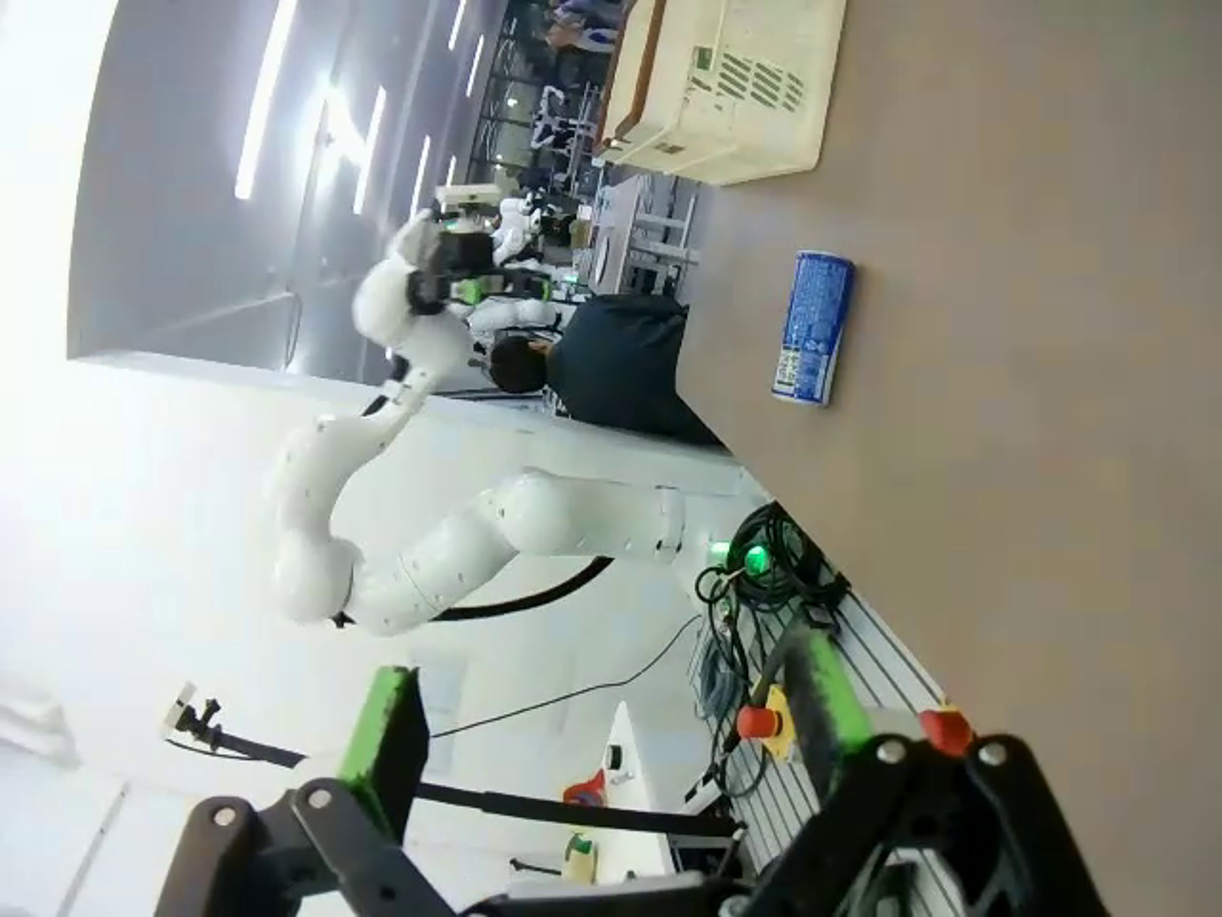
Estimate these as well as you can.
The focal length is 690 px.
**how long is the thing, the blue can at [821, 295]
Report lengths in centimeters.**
~13.4 cm

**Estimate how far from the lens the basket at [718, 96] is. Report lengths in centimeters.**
~62.5 cm

